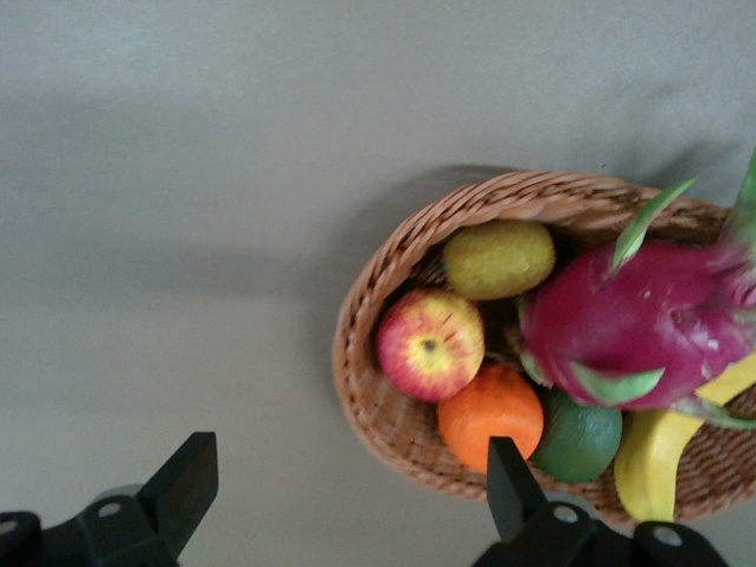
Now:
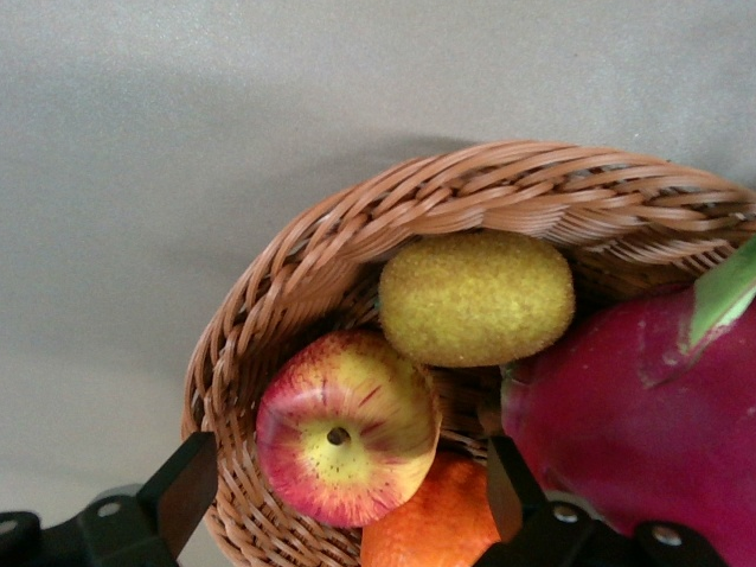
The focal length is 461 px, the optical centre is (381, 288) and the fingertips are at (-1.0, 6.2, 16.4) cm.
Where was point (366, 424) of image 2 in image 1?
[446, 335]
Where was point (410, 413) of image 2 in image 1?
[470, 326]
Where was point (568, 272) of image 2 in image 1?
[549, 238]
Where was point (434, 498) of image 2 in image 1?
[483, 385]
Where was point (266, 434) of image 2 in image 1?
[388, 349]
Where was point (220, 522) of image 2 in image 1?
[357, 411]
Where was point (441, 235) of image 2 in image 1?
[476, 225]
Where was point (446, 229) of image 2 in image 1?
[478, 222]
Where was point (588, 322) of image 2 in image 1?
[564, 265]
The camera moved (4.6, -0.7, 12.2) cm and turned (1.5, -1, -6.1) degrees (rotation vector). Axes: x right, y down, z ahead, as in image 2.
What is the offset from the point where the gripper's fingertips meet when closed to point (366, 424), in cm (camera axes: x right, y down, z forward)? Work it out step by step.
Same point in image 1: (446, 335)
Lens distortion: small
With the camera's turn undone = (446, 335) rotated by (-1.5, 1, 6.1) degrees = (448, 354)
Disparity in x = 448 - 366 = 82 px
Pixels from centre = 448 - 381 = 67 px
Depth = (focal length * move right - pixels from centre * move ahead) / disparity = (461 * 4.6 - 67 * 12.2) / 82 = (2120.6 - 817.4) / 82 = 1303.2 / 82 = 15.9 cm
Right of the camera = (x - centre x) * depth / focal length = (366 - 381) * 15.9 / 461 = -0.5 cm
Down from the camera = (y - centre y) * depth / focal length = (424 - 288) * 15.9 / 461 = 4.7 cm
From the fingertips = (right, down, depth) - fingertips = (-0.5, 4.7, 15.9) - (-1.0, 6.2, 16.4) = (0.5, -1.5, -0.5) cm
Would closing now pinch that exact spot? maybe
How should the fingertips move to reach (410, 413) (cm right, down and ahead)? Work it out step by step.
Same point in image 1: (470, 326)
Lens distortion: small
With the camera's turn undone = (470, 326) rotated by (-1.5, 1, 6.1) degrees = (473, 348)
Disparity in y = 348 - 413 = -65 px
Pixels from centre = 348 - 288 = 60 px
Depth = (focal length * move down - pixels from centre * move ahead) / disparity = (461 * (-0.7) - 60 * 12.2) / (-65) = (-322.7 - 732) / (-65) = -1054.7 / (-65) = 16.2 cm
Right of the camera = (x - centre x) * depth / focal length = (410 - 381) * 16.2 / 461 = 1.0 cm
Down from the camera = (y - centre y) * depth / focal length = (413 - 288) * 16.2 / 461 = 4.4 cm
From the fingertips = (right, down, depth) - fingertips = (1.0, 4.4, 16.2) - (-1.0, 6.2, 16.4) = (2.0, -1.8, -0.2) cm
Would closing now pinch that exact spot? maybe
